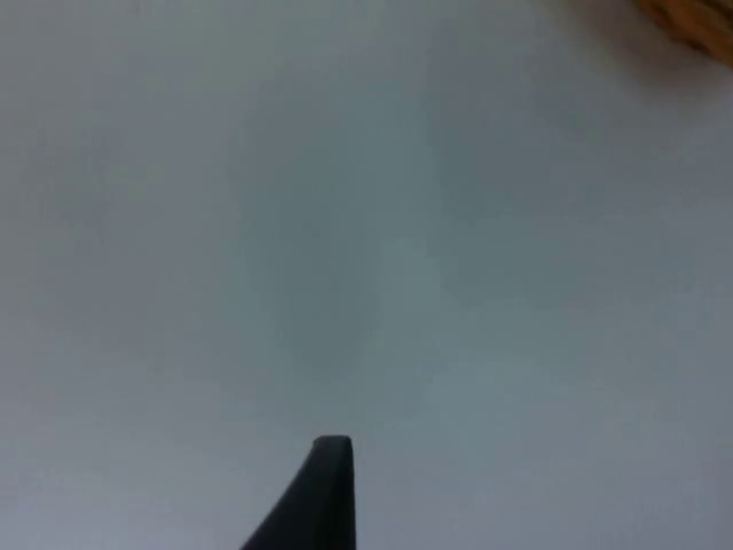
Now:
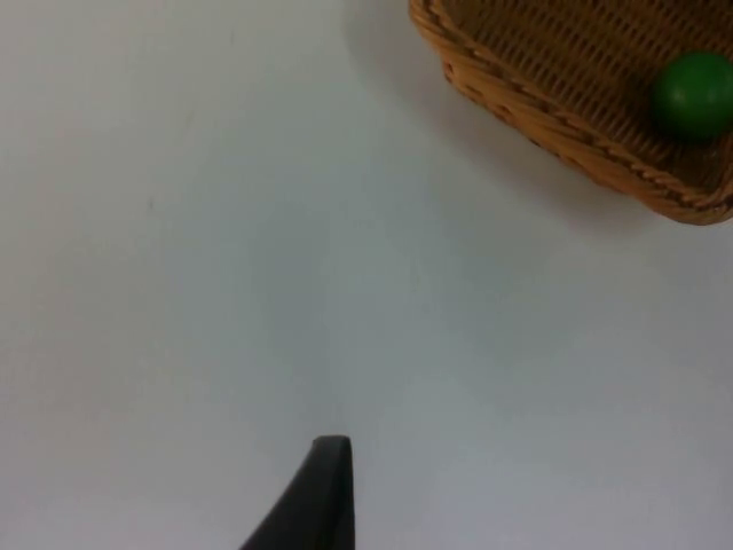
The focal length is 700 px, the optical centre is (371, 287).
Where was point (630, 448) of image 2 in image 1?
[660, 348]
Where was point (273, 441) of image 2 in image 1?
[274, 312]
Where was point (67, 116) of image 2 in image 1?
out of view
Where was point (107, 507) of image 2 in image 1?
[84, 368]
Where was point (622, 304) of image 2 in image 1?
[676, 190]
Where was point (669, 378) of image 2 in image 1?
[713, 277]
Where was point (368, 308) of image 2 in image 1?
[391, 170]
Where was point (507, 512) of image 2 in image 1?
[522, 405]
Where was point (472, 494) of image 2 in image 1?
[487, 384]
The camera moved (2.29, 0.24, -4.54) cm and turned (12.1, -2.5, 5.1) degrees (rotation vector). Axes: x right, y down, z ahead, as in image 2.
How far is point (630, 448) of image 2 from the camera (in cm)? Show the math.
Same point in image 1: (660, 348)
Lens distortion: small
With the camera's turn undone = (660, 348) rotated by (-12.1, 2.5, -5.1) degrees = (720, 475)
Parallax in x = 720 - 630 = 90 px
Pixels from centre = 720 - 371 = 349 px
Depth = (focal length · move right - pixels from centre · move ahead) / parallax = (700 · 2.29 - 349 · (-4.54)) / 90 = (1603 - (-1584.46)) / 90 = 3187.46 / 90 = 35.4 cm
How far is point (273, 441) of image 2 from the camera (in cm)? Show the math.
Same point in image 1: (274, 312)
Lens distortion: small
With the camera's turn undone = (274, 312) rotated by (-12.1, 2.5, -5.1) degrees = (312, 470)
Parallax in x = 312 - 273 = 39 px
Pixels from centre = 312 - 371 = -59 px
Depth = (focal length · move right - pixels from centre · move ahead) / parallax = (700 · 2.29 - (-59) · (-4.54)) / 39 = (1603 - 267.86) / 39 = 1335.14 / 39 = 34.2 cm
